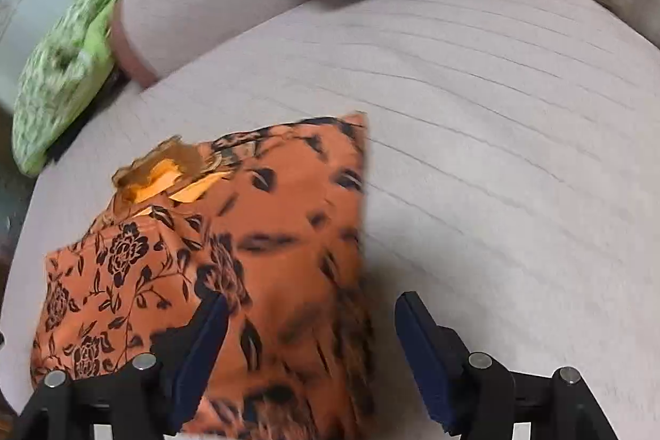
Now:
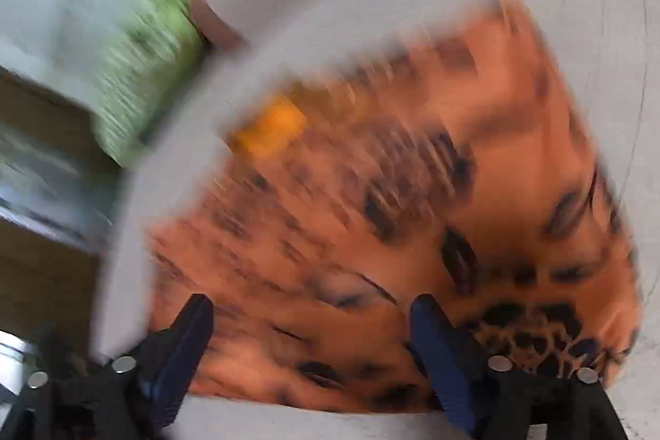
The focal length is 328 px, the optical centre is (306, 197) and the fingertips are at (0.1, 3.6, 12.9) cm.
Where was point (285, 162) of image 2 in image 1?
[155, 214]
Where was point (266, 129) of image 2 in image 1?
[148, 179]
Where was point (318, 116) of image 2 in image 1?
[186, 178]
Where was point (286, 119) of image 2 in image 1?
[162, 176]
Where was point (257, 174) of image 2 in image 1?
[132, 220]
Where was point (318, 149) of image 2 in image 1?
[181, 209]
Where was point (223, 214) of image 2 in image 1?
[103, 249]
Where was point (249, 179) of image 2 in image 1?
[126, 222]
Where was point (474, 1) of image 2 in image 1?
[341, 87]
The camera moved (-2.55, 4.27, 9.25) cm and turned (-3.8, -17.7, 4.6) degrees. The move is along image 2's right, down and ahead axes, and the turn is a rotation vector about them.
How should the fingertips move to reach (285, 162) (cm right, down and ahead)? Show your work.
In image 1: (155, 214)
Lens distortion: too large to triangulate
Depth ≈ 25.0 cm
Right of the camera = (x - centre x) * depth / focal length = (285 - 306) * 25.0 / 328 = -1.6 cm
Down from the camera = (y - centre y) * depth / focal length = (162 - 197) * 25.0 / 328 = -2.7 cm
From the fingertips = (right, down, depth) - fingertips = (-1.6, -2.7, 25.0) - (0.1, 3.6, 12.9) = (-1.7, -6.3, 12.1) cm
Between the fingers? no
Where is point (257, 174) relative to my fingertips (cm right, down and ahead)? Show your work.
In image 1: (132, 220)
Lens distortion: too large to triangulate
Depth ≈ 26.6 cm
Right of the camera = (x - centre x) * depth / focal length = (257 - 306) * 26.6 / 328 = -4.0 cm
Down from the camera = (y - centre y) * depth / focal length = (174 - 197) * 26.6 / 328 = -1.9 cm
From the fingertips = (right, down, depth) - fingertips = (-4.0, -1.9, 26.6) - (0.1, 3.6, 12.9) = (-4.1, -5.5, 13.7) cm
Between the fingers? no
